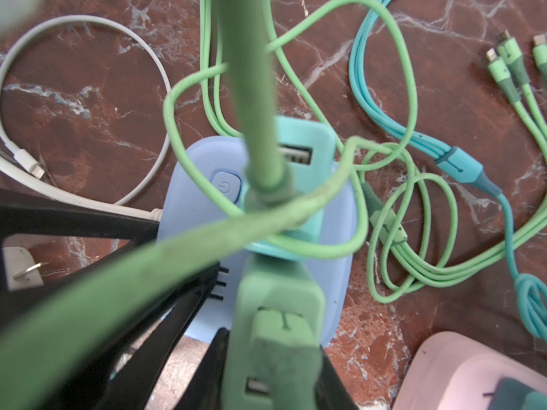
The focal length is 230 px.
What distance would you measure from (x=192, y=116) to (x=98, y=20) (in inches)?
3.32

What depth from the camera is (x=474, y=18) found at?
17.7 cm

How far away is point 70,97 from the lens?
142 millimetres

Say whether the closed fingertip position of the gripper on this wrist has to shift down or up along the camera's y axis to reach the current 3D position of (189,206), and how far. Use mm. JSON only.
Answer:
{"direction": "up", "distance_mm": 50}

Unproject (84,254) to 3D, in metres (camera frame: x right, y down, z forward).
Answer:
(-0.118, 0.029, 0.137)

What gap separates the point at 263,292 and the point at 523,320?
0.514 ft

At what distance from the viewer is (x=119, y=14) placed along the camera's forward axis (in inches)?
5.83

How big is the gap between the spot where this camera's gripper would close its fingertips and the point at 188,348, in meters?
0.075

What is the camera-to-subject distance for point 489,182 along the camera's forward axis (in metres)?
0.153

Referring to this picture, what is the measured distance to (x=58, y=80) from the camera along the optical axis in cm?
14.1

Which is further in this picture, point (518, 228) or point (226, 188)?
point (518, 228)

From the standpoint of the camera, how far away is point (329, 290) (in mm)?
109

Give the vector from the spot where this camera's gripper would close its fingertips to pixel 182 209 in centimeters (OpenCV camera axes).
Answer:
(-4.0, -4.9, 2.1)

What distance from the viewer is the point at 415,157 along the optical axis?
166 mm

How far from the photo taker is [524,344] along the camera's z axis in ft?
0.548

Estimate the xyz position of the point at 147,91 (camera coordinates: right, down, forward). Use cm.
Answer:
(-8.3, -6.9, 14.7)

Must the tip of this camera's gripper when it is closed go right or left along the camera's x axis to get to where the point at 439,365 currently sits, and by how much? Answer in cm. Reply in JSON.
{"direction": "right", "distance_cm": 10.1}

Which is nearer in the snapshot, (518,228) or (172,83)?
(172,83)

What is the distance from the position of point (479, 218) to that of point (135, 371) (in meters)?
0.215

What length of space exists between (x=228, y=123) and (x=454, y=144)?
15.8cm

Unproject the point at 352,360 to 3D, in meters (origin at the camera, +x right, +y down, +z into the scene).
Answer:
(0.051, 0.095, 0.153)

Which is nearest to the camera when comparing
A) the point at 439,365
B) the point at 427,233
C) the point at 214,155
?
the point at 214,155

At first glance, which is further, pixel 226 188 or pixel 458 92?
pixel 458 92

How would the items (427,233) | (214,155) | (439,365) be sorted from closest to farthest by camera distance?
(214,155)
(439,365)
(427,233)

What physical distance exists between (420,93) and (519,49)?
7.2cm

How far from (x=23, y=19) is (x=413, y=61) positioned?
262 millimetres

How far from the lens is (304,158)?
0.070 meters
